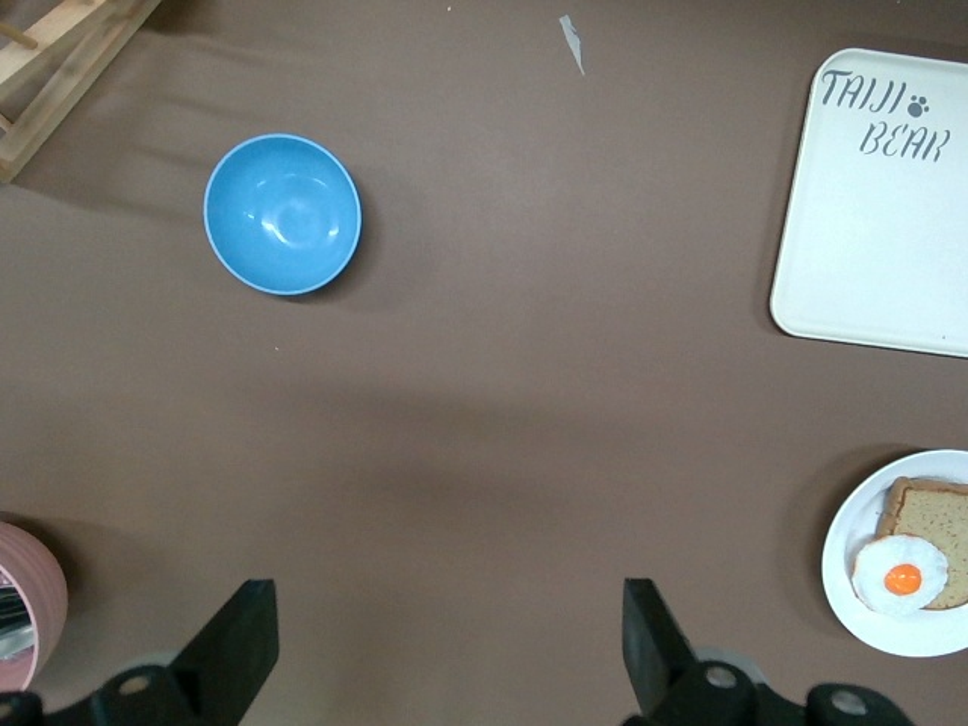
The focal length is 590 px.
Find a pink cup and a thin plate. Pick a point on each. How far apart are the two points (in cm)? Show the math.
Pink cup: at (27, 563), depth ≈ 53.8 cm
Thin plate: at (871, 265), depth ≈ 56.6 cm
Gap in the image plane ≈ 84.8 cm
Depth gap = 56.6 - 53.8 = 2.8 cm
Straight-line distance = sqrt(gap in the image plane^2 + depth gap^2) = sqrt(84.8^2 + 2.8^2) = 84.8 cm
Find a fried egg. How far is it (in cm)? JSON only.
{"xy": [899, 575], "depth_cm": 58.7}
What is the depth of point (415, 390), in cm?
57.9
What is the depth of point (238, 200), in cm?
51.9
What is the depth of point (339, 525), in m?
0.600
